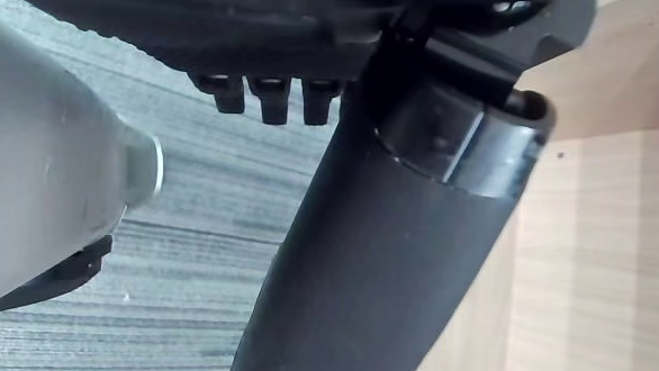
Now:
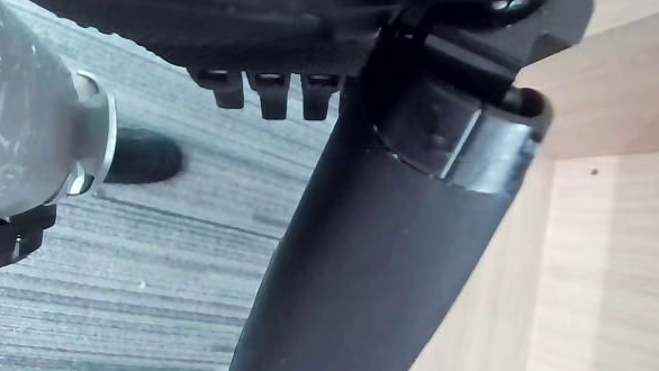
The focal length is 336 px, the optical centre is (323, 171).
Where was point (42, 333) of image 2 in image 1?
[27, 353]
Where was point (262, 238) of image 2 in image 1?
[245, 242]
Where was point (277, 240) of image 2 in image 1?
[263, 243]
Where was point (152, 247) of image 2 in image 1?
[133, 259]
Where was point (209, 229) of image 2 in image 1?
[190, 237]
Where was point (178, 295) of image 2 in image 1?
[163, 304]
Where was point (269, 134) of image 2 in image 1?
[245, 139]
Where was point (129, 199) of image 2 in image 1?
hidden
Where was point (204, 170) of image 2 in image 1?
[180, 179]
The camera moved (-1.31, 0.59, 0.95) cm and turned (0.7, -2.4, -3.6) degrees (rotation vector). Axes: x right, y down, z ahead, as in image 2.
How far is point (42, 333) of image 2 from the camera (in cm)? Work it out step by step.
In image 1: (27, 353)
Lens distortion: small
Corrected for the turn = (27, 353) rotated by (-0.7, 2.4, 3.6) degrees = (39, 334)
Disparity in x = 39 - 42 = -3 px, too small to triangulate
Estimated depth ≈ 39.9 cm
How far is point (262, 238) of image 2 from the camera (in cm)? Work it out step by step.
In image 1: (245, 242)
Lens distortion: small
Corrected for the turn = (245, 242) rotated by (-0.7, 2.4, 3.6) degrees = (255, 241)
Disparity in x = 255 - 262 = -7 px, too small to triangulate
Estimated depth ≈ 51.0 cm
